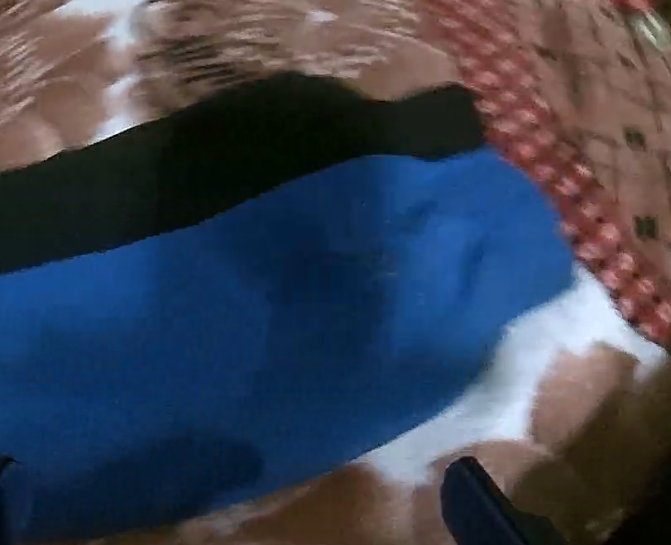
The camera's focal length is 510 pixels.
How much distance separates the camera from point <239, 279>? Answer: Roughly 0.205 metres
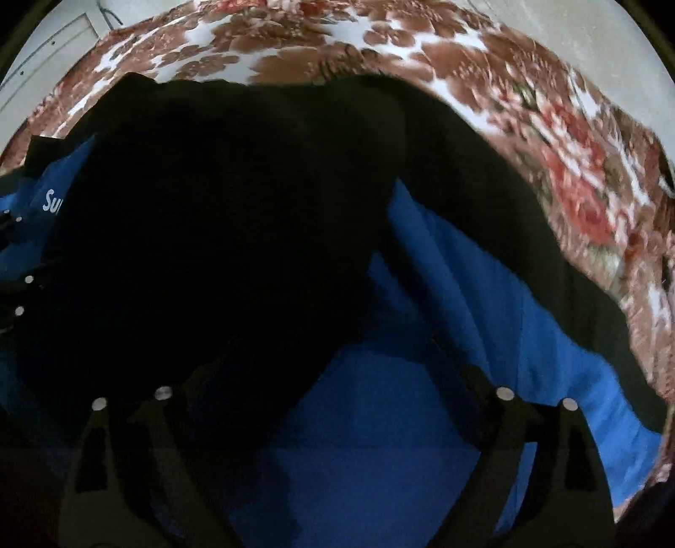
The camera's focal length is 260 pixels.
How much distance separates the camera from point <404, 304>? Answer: Roughly 0.118 metres
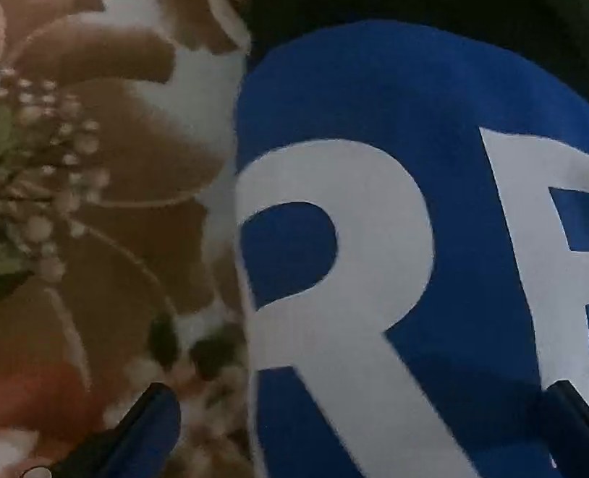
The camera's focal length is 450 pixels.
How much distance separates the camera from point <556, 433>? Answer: Roughly 0.087 metres
